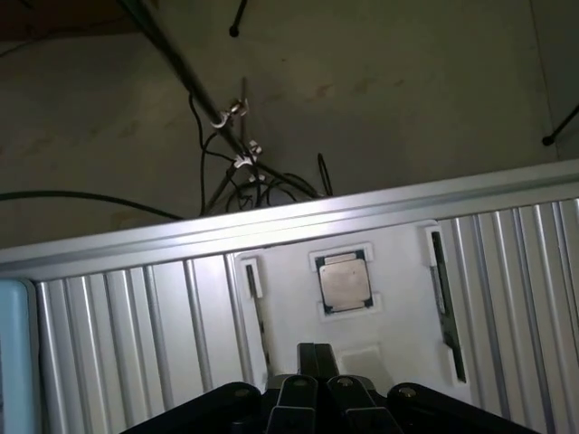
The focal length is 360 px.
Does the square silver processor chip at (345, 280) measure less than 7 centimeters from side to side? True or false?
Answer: True
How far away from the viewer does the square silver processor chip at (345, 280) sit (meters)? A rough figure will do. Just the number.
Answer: 0.31
